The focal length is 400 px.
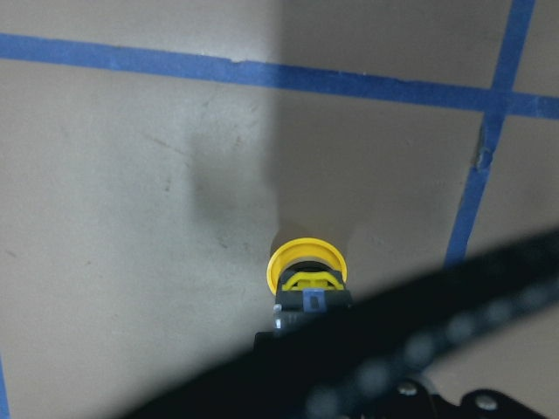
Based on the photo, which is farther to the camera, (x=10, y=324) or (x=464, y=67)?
(x=10, y=324)

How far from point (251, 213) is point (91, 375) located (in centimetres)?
13.5

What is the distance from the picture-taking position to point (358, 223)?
0.667ft

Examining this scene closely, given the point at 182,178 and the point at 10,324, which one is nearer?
the point at 182,178

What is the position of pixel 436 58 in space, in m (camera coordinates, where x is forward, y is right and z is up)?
(0.177, 0.067, 0.067)

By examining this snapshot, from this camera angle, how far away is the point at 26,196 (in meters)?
0.192

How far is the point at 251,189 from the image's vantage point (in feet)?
0.639

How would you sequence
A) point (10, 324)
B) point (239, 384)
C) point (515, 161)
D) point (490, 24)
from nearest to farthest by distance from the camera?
1. point (239, 384)
2. point (490, 24)
3. point (515, 161)
4. point (10, 324)

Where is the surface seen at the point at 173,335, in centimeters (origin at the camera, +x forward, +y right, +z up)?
(22.2, -6.0, -6.8)

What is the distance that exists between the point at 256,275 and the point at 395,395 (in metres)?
0.133

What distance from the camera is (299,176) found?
0.193 m

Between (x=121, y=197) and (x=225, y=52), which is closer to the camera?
(x=225, y=52)

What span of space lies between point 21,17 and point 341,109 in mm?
139

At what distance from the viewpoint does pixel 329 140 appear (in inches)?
7.40

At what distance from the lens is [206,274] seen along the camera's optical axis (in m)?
0.210

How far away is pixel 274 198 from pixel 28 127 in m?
0.115

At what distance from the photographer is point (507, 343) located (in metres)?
0.233

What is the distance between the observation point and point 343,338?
4.57 inches

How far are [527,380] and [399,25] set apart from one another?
0.716 feet

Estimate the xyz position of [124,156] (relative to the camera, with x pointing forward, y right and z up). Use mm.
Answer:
(187, -73, 25)

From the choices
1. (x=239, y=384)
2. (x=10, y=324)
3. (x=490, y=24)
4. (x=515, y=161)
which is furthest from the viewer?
(x=10, y=324)

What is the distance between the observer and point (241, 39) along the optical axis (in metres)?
0.171

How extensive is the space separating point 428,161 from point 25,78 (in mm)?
184
